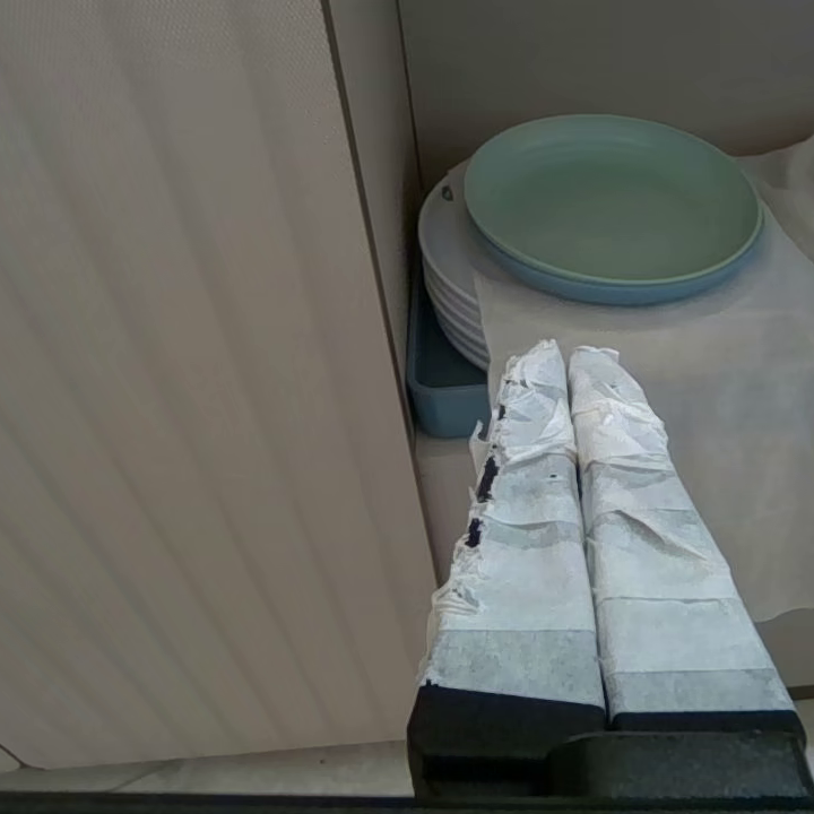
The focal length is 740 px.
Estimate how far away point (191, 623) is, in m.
0.486
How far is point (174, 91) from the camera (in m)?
0.270
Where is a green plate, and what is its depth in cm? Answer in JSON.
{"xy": [611, 199], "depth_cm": 51.7}
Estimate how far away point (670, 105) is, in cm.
65.5
